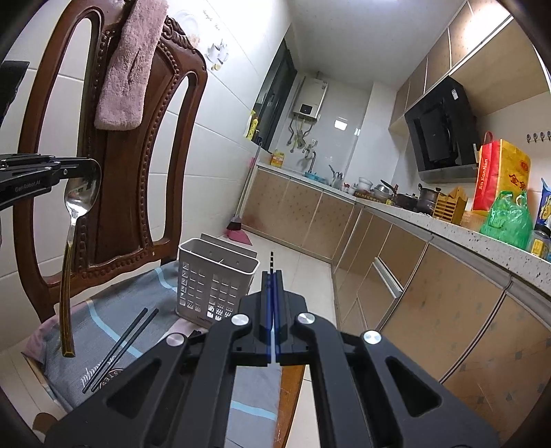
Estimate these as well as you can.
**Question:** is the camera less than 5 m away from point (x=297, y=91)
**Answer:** Yes.

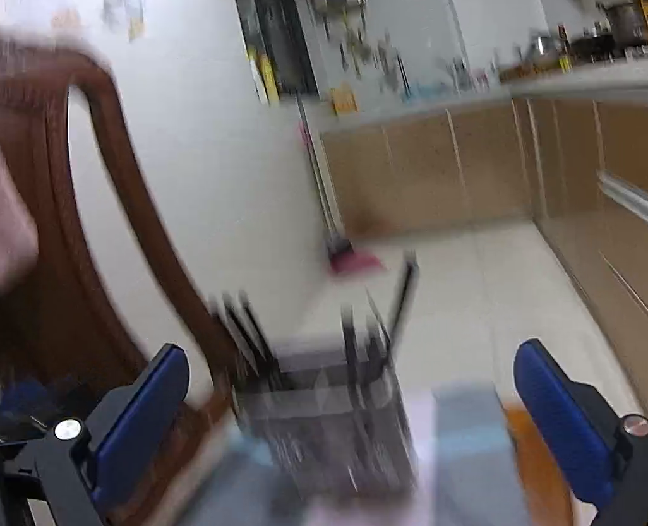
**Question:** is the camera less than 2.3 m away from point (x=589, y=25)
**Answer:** Yes.

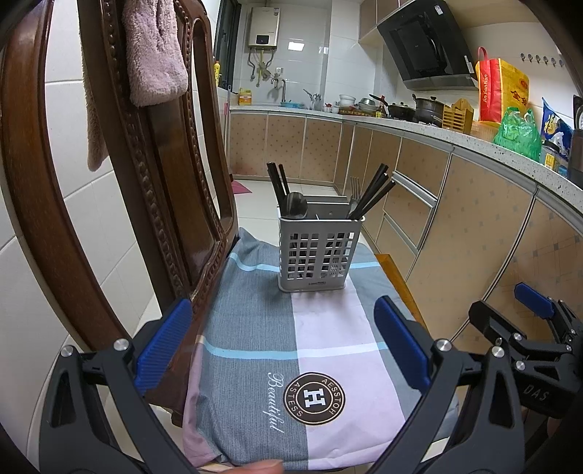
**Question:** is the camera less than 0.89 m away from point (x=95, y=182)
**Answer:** Yes.

